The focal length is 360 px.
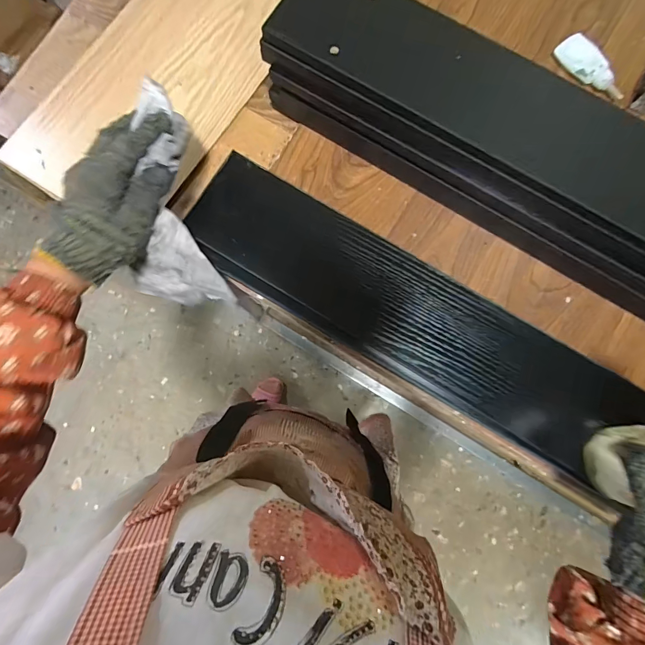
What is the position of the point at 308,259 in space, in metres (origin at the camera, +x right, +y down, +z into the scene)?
(-0.022, -0.102, 0.588)

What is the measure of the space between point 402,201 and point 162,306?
1.051 metres

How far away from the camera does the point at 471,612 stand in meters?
1.137

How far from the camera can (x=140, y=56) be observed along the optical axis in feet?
1.411

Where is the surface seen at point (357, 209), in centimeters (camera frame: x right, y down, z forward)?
(3.9, -12.5, 40.0)

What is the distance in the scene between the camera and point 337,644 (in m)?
0.172

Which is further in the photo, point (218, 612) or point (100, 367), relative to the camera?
point (100, 367)

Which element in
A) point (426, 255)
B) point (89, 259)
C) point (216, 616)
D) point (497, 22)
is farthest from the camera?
point (497, 22)

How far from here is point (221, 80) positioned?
427 mm

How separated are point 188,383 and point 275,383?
0.962ft

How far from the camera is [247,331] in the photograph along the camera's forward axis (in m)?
1.224

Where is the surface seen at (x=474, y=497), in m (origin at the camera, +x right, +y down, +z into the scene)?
(0.485, 0.557, 1.151)

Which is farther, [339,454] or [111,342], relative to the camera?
[111,342]

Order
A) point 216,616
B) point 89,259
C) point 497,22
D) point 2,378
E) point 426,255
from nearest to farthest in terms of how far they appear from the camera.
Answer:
1. point 216,616
2. point 2,378
3. point 89,259
4. point 426,255
5. point 497,22

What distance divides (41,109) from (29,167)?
68 mm

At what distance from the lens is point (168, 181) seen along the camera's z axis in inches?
12.37

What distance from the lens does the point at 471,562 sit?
1140 millimetres

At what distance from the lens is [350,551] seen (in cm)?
20.8

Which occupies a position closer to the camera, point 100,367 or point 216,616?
point 216,616

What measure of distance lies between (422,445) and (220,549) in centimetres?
109.9

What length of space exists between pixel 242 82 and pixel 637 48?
1.589ft

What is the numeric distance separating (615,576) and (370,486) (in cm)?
20.5

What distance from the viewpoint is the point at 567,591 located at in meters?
0.301
